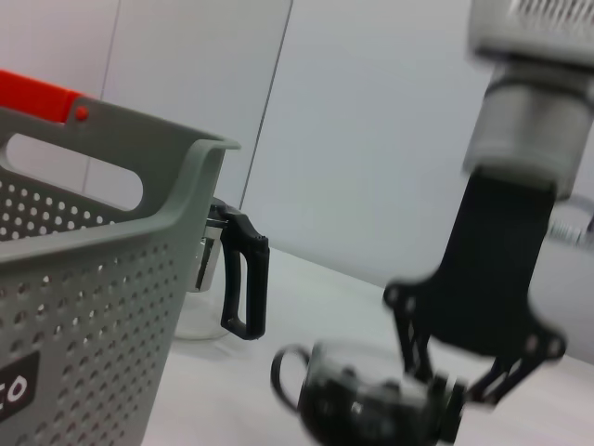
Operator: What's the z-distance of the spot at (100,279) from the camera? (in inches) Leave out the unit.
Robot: 8.7
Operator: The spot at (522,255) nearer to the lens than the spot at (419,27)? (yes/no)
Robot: Yes
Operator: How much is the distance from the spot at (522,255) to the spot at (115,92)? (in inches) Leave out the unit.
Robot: 17.1
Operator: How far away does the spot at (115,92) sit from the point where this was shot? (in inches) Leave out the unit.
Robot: 22.8
